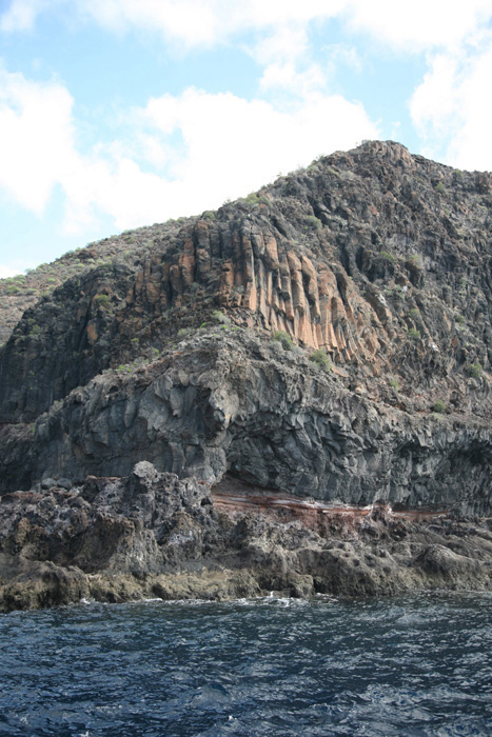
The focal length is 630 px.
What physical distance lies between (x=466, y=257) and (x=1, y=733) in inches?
2553

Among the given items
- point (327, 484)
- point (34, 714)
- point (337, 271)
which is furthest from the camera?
point (337, 271)

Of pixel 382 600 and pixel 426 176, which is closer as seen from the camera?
pixel 382 600

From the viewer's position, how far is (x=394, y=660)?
16.7 metres

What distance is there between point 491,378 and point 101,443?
3881cm

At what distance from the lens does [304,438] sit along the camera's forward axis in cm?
3653

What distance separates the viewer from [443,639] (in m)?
19.1

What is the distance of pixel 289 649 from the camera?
1766 centimetres

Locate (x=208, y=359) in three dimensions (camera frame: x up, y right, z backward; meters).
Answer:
(0.51, -2.14, -35.66)

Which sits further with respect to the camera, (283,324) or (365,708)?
(283,324)

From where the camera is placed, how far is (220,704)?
13.2 metres

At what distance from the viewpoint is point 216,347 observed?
35938mm

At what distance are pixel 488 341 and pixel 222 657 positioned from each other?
175 feet

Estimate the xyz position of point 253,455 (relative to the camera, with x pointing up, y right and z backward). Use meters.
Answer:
(-5.00, 0.42, -36.31)

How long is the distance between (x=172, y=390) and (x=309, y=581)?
510 inches

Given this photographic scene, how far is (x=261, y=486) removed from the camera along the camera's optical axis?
1462 inches

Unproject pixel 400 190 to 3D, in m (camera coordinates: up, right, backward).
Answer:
(19.04, 16.52, -67.31)

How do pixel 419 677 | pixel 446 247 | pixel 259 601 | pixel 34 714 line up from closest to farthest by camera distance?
pixel 34 714, pixel 419 677, pixel 259 601, pixel 446 247

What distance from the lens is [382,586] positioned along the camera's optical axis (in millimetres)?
27922

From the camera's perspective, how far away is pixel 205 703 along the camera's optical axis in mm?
13273

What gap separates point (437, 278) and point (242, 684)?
55630mm

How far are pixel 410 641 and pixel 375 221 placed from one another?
48136 mm
